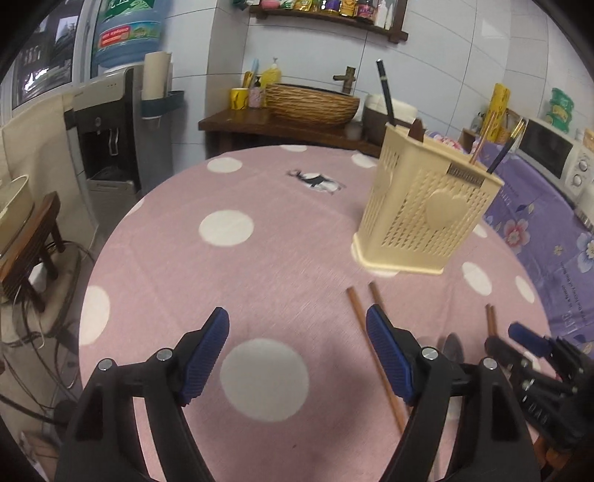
distance from camera to the spot at (129, 245): 223 millimeters
lens-to-spot at (443, 221) distance: 205 millimeters
measured depth of the spot at (391, 431): 126 millimeters
